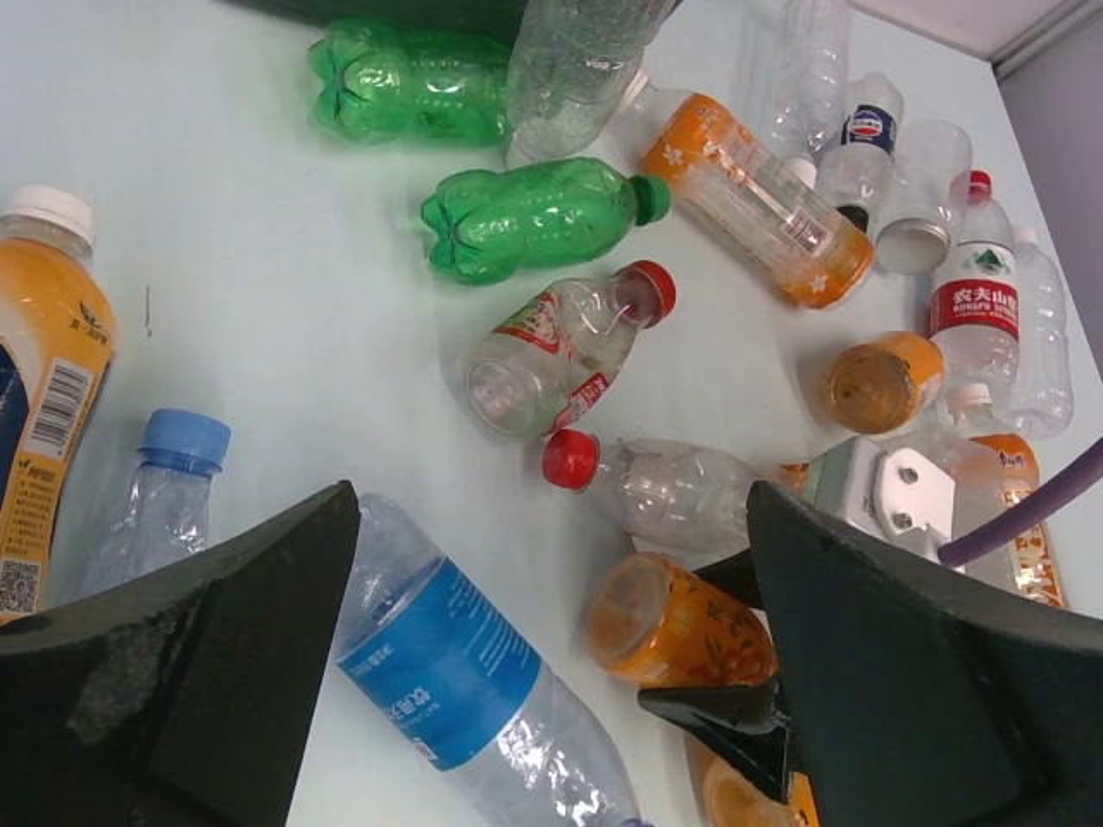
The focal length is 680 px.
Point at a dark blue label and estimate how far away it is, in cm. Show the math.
Location: (450, 671)
Endpoints: (393, 722), (502, 617)
Apparent span = √((502 - 393)² + (722 - 617)²) = 151 px
Actual span ≈ 6.1 cm
Depth = focal length × actual span / apparent span = 680 × 6.1 / 151 = 27.5 cm
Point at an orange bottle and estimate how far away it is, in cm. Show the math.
Location: (664, 628)
Endpoints: (659, 686), (711, 587)
Apparent span = √((711 - 659)² + (686 - 587)²) = 112 px
Actual span ≈ 5.6 cm
Depth = focal length × actual span / apparent span = 680 × 5.6 / 112 = 34.0 cm
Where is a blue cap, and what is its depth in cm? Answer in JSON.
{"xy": [178, 431], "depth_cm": 27.5}
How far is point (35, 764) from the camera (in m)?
0.06
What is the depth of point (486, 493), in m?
0.36
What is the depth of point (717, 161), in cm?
43.9
